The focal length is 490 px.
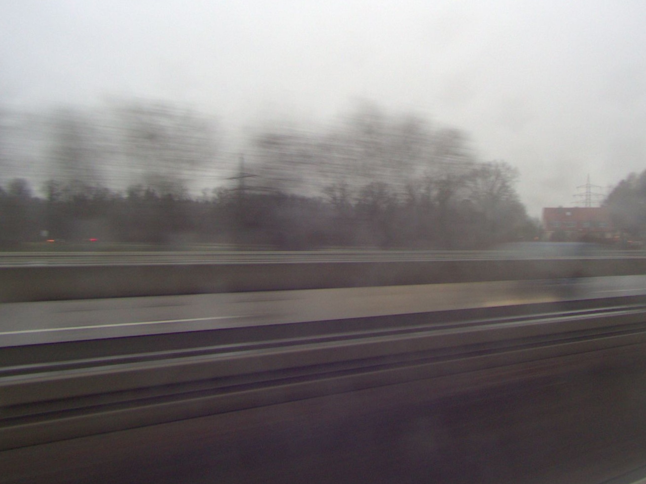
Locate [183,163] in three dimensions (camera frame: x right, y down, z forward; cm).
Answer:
(-566, -309, 2011)

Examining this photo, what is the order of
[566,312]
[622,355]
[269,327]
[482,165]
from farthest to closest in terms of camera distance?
[482,165], [622,355], [566,312], [269,327]

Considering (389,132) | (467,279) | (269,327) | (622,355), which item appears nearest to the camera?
(269,327)

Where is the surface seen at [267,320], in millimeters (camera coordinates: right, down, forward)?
(-405, 561, 3659)

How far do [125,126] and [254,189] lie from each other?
5834 mm

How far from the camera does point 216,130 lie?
2095cm

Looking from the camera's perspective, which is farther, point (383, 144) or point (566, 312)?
point (383, 144)

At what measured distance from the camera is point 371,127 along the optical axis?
944 inches

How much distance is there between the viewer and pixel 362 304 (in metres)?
3.63

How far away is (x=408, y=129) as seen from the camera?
24832 millimetres

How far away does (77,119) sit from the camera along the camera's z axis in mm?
19621

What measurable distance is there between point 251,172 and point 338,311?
1897 cm

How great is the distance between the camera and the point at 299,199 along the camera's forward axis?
22525mm

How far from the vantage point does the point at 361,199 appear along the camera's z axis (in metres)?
25.5

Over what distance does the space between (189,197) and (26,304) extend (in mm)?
18308

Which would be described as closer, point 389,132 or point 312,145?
point 312,145

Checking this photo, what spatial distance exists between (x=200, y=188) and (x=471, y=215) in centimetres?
1567

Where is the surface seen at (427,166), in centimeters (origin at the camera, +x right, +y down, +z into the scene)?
(566, -392, 2598)

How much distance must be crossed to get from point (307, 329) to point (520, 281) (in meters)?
1.90

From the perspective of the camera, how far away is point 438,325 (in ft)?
13.5

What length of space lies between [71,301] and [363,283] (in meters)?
1.82

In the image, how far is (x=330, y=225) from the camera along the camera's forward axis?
79.7ft
